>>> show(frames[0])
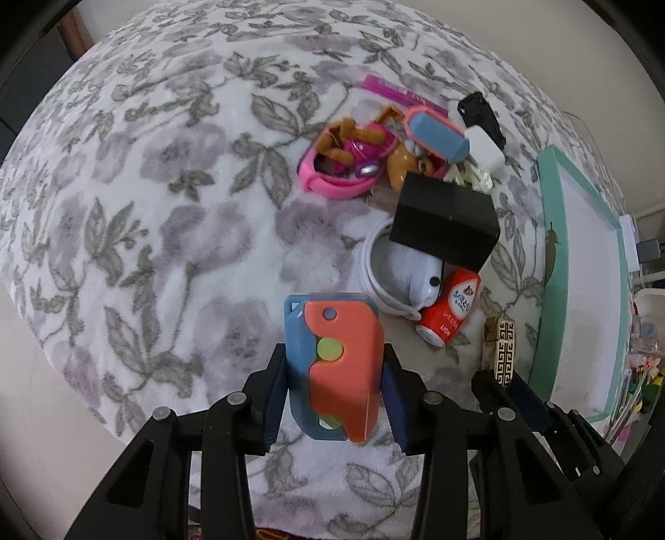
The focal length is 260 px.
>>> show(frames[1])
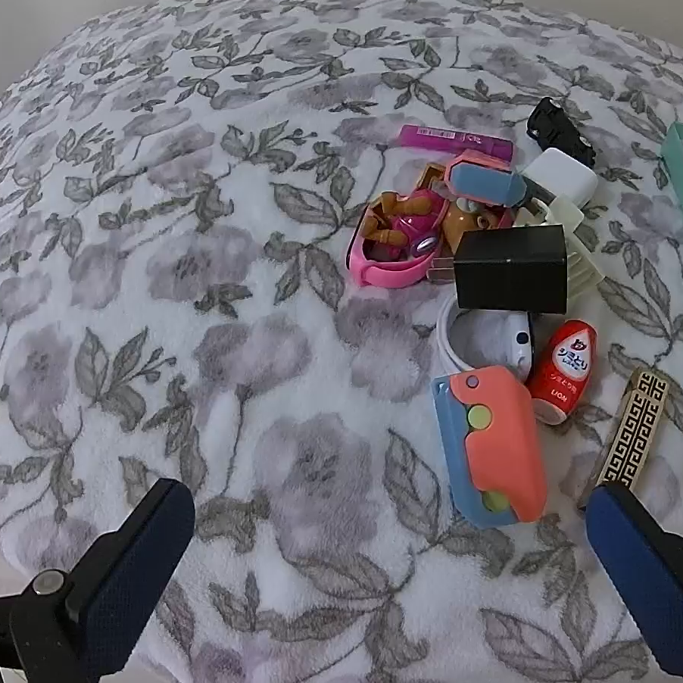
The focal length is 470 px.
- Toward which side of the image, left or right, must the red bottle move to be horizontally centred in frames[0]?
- left
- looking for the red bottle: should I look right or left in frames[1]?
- right
